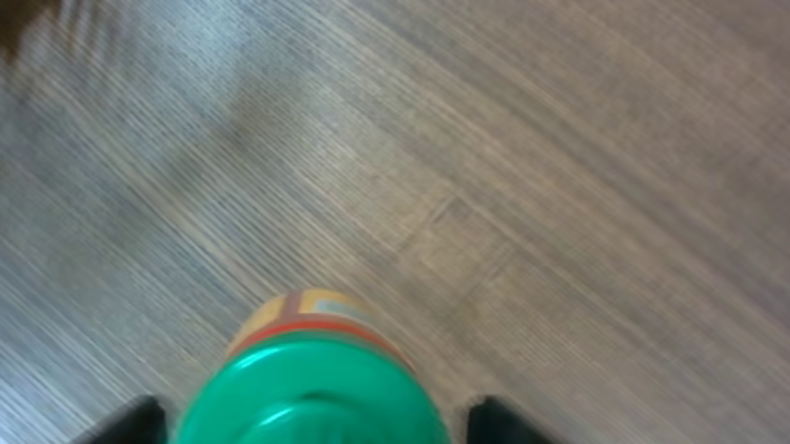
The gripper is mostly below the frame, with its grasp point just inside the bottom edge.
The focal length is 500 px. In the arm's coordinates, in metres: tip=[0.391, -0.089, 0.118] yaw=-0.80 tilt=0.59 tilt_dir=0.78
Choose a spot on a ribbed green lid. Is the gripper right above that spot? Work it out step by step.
Ribbed green lid: pixel (311, 443)
Going straight down, the gripper lands at: (320, 424)
Gap right in the image ≈ -0.001 m
Gap up in the image ≈ 0.002 m
Image right, in the arm's axes = (cos(yaw), sin(yaw)) = (cos(-0.80), sin(-0.80)) = (0.697, -0.717)
Image up, in the arm's axes = (-sin(yaw), cos(yaw)) = (0.717, 0.697)
Move = gap right × image right + gap up × image up = -0.001 × (0.697, -0.717) + 0.002 × (0.717, 0.697) = (0.001, 0.002) m
Goal = tip + move = (0.391, -0.089) + (0.001, 0.002) = (0.392, -0.087) m
Distance to move = √(0.001² + 0.002²) = 0.002 m
Lined up (within 0.02 m)? 0.002 < 0.02, so yes
